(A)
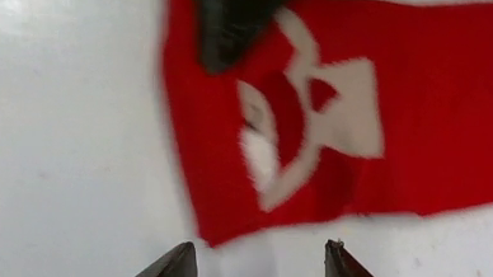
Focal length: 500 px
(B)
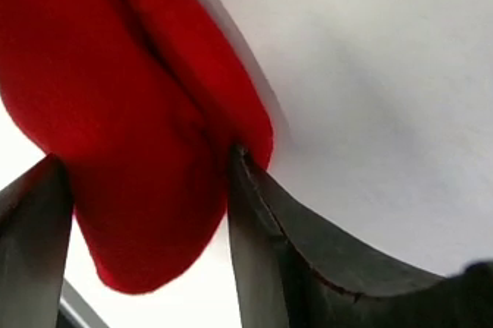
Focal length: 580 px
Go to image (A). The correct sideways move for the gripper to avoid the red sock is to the left.
